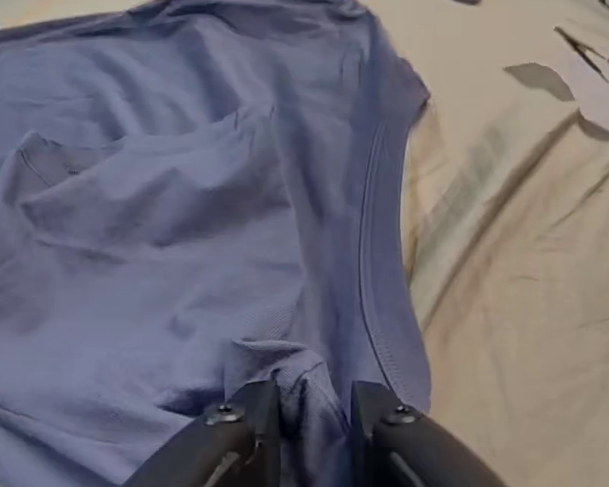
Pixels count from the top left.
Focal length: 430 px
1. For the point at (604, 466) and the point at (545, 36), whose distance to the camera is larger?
The point at (545, 36).
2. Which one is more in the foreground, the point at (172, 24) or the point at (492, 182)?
The point at (492, 182).
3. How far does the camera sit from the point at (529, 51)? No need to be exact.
305 millimetres.
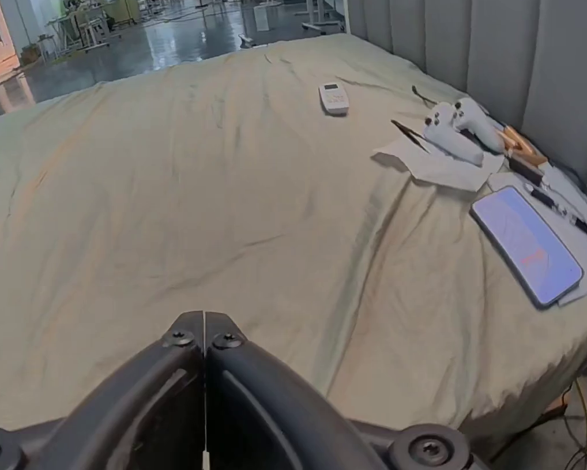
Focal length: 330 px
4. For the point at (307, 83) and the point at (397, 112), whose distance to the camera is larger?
The point at (307, 83).
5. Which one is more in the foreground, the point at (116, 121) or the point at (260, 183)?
The point at (260, 183).
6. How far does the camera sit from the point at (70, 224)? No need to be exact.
406 millimetres.
